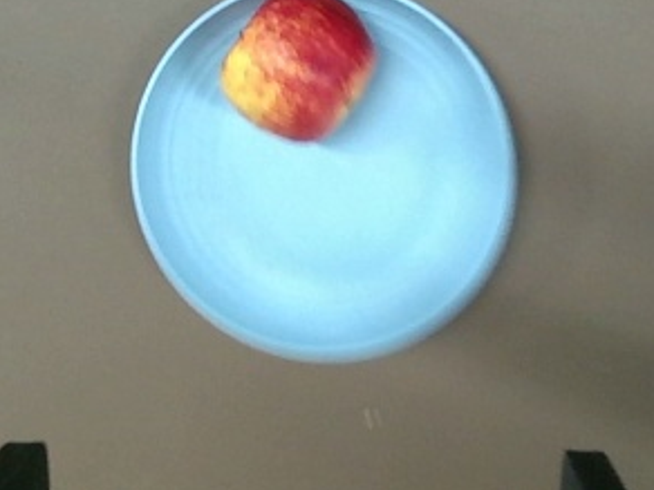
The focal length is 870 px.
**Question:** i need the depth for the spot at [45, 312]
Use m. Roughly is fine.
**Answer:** 0.52m

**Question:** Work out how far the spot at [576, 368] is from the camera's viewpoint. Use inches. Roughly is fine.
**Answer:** 19in

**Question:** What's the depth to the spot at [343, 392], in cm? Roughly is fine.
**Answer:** 50cm

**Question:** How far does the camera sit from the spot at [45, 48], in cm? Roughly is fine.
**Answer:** 48cm

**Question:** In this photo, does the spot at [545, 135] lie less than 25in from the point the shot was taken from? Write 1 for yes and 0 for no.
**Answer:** 1

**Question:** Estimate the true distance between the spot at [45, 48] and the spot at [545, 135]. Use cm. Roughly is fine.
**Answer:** 28cm

